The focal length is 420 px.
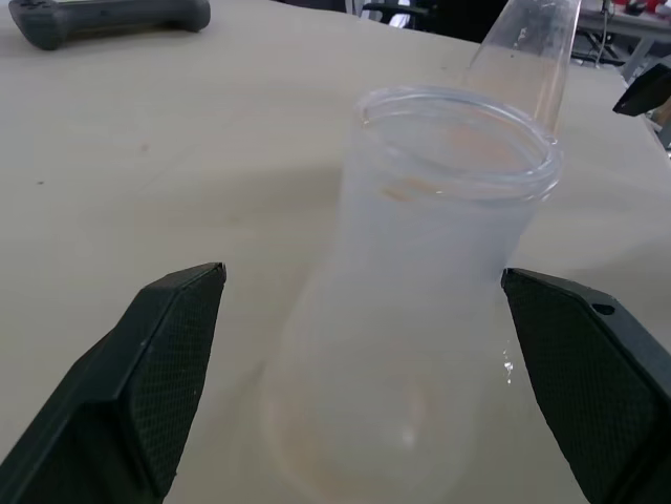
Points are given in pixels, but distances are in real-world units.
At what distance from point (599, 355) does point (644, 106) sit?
0.724 ft

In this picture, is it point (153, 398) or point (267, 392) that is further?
point (267, 392)

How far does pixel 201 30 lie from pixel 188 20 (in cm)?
2.8

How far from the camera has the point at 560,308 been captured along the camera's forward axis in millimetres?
80

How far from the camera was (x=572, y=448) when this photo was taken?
7.4 centimetres

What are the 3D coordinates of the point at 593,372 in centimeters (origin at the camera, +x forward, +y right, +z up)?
(6.9, 4.4, -2.0)

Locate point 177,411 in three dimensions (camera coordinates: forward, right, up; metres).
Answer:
(0.071, -0.027, -0.027)

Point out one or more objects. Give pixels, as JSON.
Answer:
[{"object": "funnel", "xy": [455, 141]}, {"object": "bottle", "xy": [420, 314]}]

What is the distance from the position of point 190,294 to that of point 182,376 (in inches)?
0.60

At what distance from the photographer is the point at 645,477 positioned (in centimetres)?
6.1

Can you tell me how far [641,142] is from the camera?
43.7cm

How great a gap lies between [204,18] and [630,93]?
1.719 feet

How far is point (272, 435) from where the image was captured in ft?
0.523

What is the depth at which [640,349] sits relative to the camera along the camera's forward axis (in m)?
0.064

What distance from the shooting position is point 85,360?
0.062 m

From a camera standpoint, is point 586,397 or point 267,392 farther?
point 267,392

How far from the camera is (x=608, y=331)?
0.068 meters
